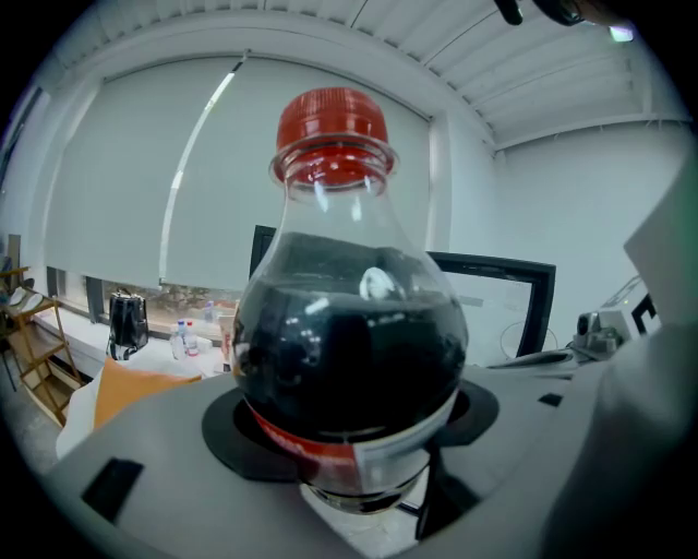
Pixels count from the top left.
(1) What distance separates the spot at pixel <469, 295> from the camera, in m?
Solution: 0.355
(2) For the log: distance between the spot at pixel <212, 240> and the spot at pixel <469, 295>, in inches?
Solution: 43.2
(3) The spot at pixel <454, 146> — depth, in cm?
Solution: 106.1
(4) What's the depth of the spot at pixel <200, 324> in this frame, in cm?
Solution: 79.4
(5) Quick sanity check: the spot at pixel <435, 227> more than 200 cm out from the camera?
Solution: nope
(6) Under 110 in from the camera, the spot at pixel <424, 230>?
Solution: yep
